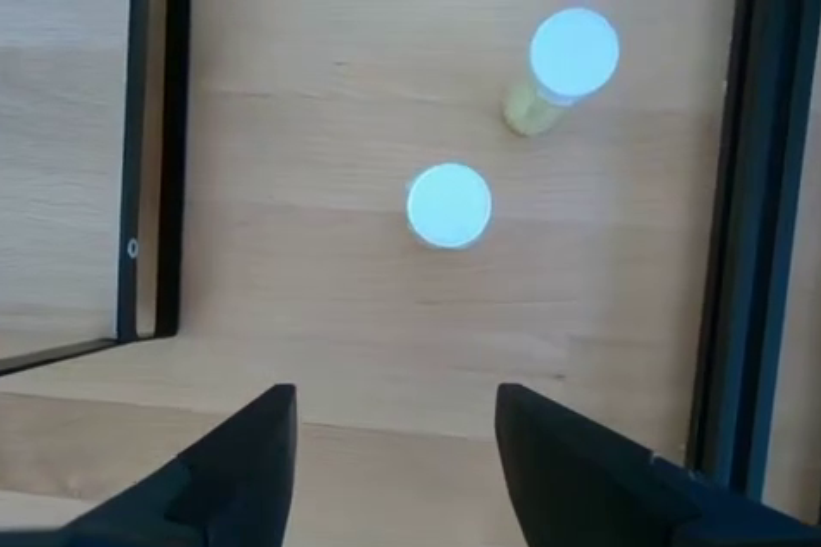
What two moves in the plane normal to the approach direction would put the TCP in line with the small whitish cylindrical bottle at 573,45? right 2.2 inches, up 2.7 inches
Depth estimate for the small whitish cylindrical bottle at 573,45, please. 6.6 inches
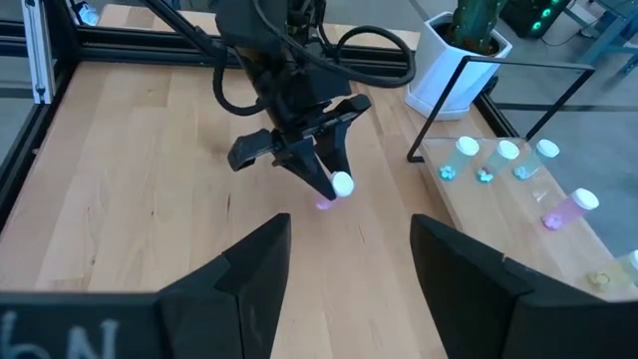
Depth estimate for the pink-topped bottle at 581,202, please. 14.8 inches
